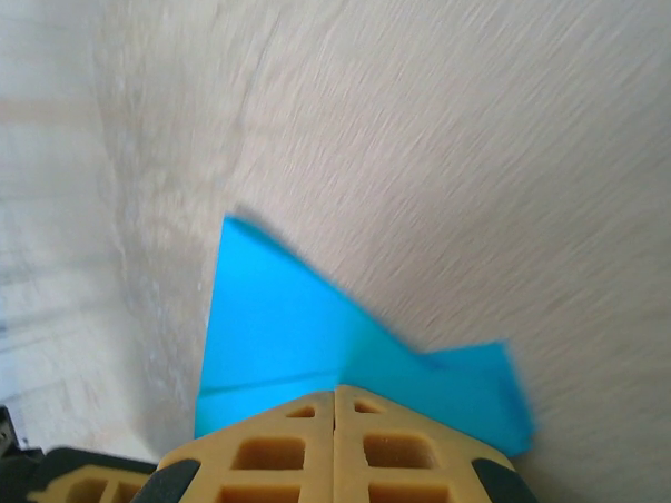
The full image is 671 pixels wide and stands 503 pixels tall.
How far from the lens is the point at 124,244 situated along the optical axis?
0.596 ft

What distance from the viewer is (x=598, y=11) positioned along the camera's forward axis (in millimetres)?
51

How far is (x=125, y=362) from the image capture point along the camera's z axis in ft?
0.686

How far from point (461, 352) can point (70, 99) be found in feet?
0.706

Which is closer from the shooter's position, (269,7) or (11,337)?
(269,7)

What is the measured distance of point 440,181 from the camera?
0.070 metres

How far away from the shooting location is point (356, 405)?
0.083 meters

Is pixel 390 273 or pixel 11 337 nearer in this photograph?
pixel 390 273

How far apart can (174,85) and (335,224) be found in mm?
75

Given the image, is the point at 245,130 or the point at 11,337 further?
the point at 11,337

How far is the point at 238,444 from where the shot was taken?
0.069 meters

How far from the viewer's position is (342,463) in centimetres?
6.2

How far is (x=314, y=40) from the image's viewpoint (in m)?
0.084

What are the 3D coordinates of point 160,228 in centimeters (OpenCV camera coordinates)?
(-6.1, -0.8, 15.1)

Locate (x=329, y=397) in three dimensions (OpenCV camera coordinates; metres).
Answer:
(-0.001, 0.029, 0.085)

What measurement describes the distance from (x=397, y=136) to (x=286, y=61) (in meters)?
0.034

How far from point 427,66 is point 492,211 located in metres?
0.025

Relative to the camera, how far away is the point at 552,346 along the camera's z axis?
6.1 centimetres

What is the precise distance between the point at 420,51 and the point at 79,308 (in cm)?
25.8

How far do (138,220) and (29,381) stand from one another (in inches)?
17.67

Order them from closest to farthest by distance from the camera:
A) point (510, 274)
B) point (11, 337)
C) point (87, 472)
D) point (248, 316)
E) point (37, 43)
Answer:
point (510, 274) < point (248, 316) < point (87, 472) < point (37, 43) < point (11, 337)

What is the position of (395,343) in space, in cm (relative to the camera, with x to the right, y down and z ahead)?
(1.1, 1.7, 8.1)

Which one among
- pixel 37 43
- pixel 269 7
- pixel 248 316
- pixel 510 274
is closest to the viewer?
pixel 510 274
